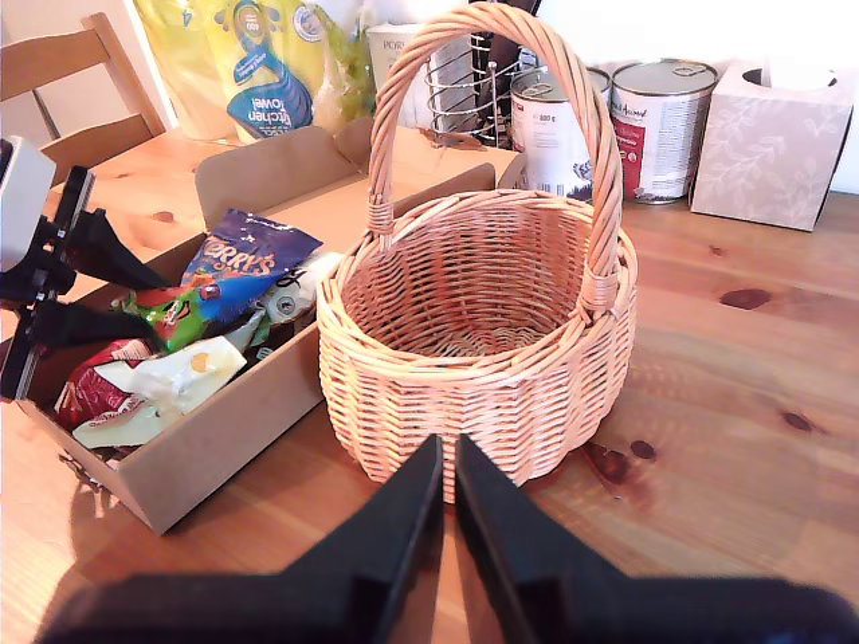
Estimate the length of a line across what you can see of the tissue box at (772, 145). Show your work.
Real size ~ 12.2 cm
Edges: (757, 221), (784, 91)
Size in the image = sqrt((784 - 757)**2 + (221 - 91)**2) = 133 px
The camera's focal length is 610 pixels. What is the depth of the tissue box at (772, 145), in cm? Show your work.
Depth = focal length * real size / size in the image = 610 * 12.2 / 133 = 56.0 cm
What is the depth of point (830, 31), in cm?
56.2
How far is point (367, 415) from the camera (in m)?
0.344
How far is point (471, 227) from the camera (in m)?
0.462
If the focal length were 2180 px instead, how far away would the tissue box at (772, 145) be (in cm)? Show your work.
Depth = focal length * real size / size in the image = 2180 * 12.2 / 133 = 200.0 cm
